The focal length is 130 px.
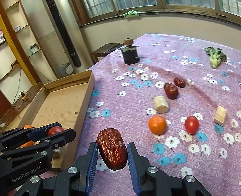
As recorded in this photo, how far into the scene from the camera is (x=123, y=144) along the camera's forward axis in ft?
0.39

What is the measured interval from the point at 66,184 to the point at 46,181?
17 mm

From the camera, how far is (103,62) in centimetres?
51.0

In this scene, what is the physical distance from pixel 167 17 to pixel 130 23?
18.78 inches

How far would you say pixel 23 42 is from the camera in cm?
142.8

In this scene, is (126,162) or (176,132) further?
(176,132)

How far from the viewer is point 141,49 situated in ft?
1.77

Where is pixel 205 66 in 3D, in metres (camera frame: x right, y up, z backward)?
(0.287, 0.113, -0.351)

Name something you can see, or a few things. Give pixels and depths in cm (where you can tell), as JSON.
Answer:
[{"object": "purple flowered tablecloth", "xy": [211, 157], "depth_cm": 15.6}, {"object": "small tomato", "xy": [192, 125], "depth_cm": 19.2}, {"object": "leafy green vegetable", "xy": [214, 56]}, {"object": "wrinkled red date", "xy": [112, 152], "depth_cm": 10.8}]

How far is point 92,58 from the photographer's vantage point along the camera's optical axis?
2.18 meters

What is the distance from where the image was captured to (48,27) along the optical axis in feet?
5.20

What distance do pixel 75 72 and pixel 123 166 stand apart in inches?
85.97

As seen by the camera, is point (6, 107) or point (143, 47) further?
point (6, 107)

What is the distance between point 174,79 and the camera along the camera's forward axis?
311 millimetres

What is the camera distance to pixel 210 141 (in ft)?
0.58

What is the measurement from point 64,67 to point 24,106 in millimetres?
1028

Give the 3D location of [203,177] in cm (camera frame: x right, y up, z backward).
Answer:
(13.2, -11.6, -13.6)

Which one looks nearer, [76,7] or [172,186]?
[172,186]
